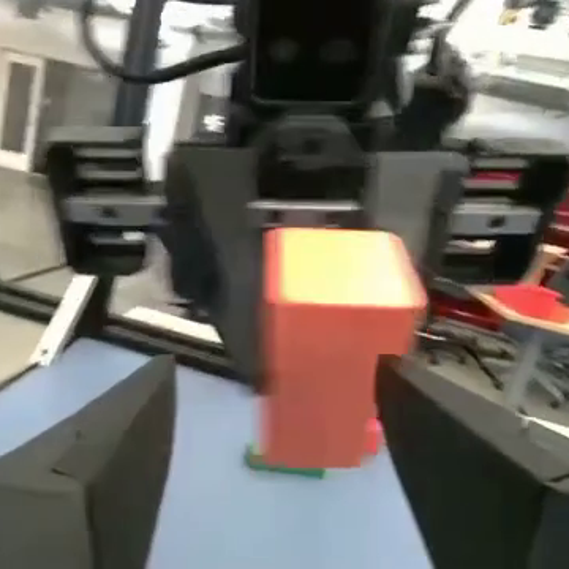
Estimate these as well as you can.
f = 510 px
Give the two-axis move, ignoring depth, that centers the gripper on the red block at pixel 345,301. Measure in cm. right by 1.5 and up by 1.4
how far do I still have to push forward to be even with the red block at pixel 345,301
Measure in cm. 0.6
